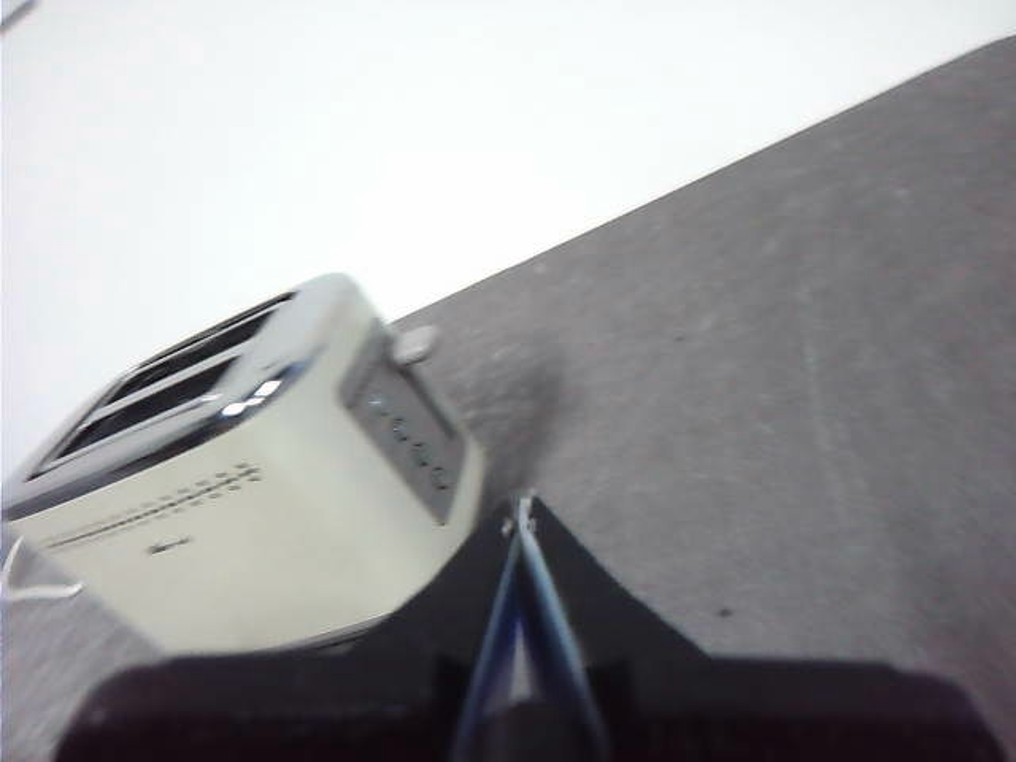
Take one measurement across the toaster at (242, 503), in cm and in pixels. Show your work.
Real size: about 25.6 cm
Endpoints: (114, 612), (422, 353)
Size in pixels = sqrt((422 - 114)^2 + (612 - 353)^2) = 402 px
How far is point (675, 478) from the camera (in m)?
0.43
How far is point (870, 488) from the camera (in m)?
0.35
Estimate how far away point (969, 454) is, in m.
0.34
